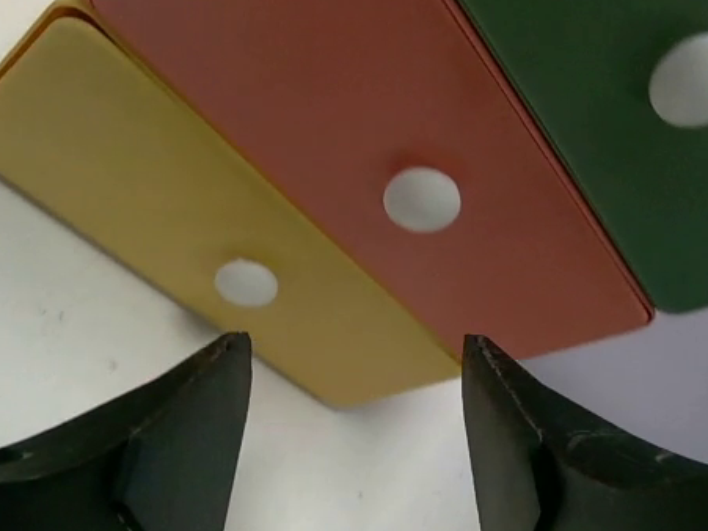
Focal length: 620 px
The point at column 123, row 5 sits 0.147 m from the camera.
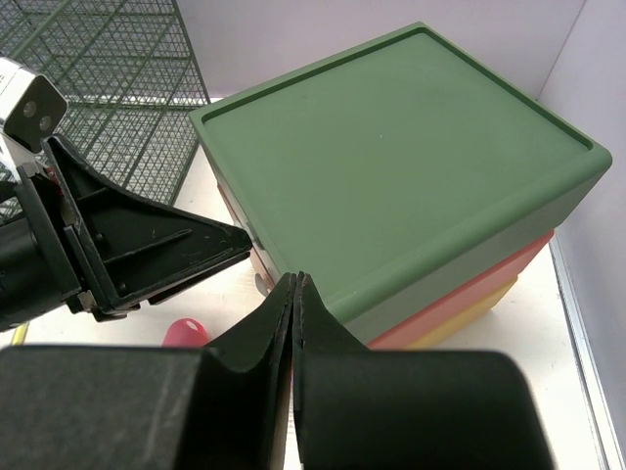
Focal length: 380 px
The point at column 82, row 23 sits 0.539 m from the camera.
